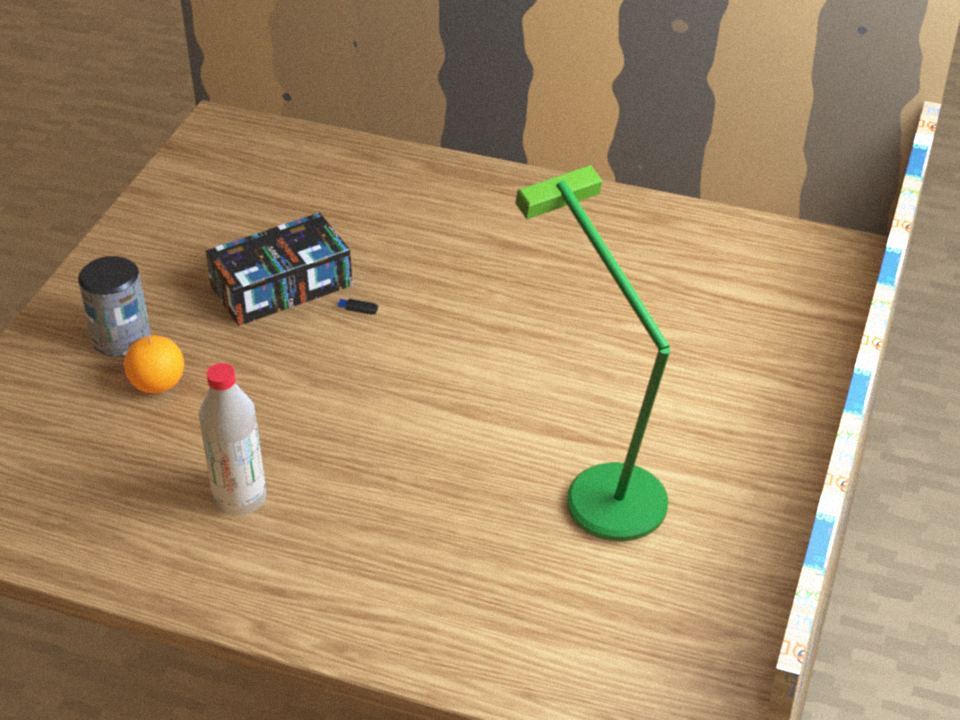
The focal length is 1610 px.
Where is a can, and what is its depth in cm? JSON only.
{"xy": [113, 304], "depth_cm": 197.0}
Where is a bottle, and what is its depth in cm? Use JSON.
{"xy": [231, 444], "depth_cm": 175.6}
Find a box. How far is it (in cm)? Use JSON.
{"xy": [279, 268], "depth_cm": 206.1}
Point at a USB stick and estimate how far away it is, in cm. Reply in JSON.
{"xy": [358, 306], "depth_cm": 208.6}
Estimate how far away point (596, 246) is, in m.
1.653
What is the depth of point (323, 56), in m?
2.330
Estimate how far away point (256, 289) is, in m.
2.051
